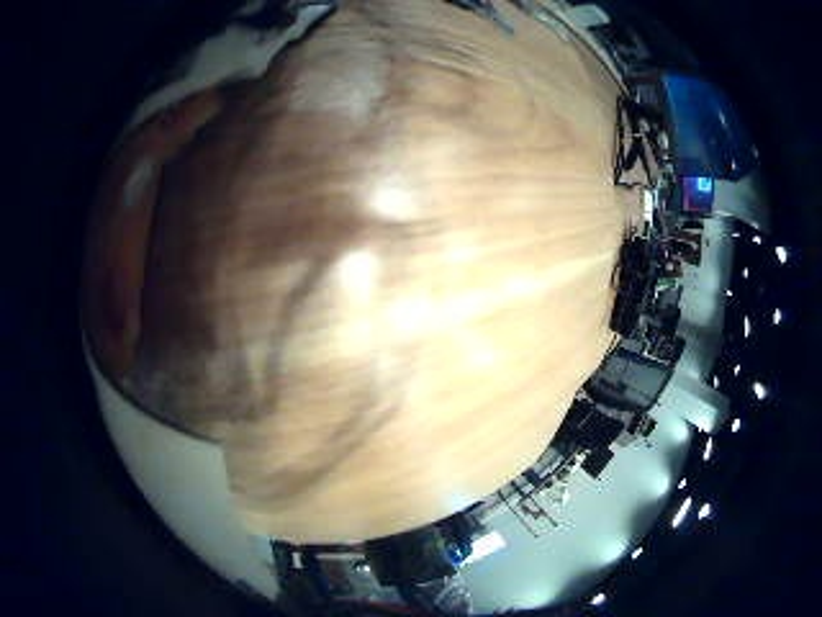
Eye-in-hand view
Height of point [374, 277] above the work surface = 0.0cm.
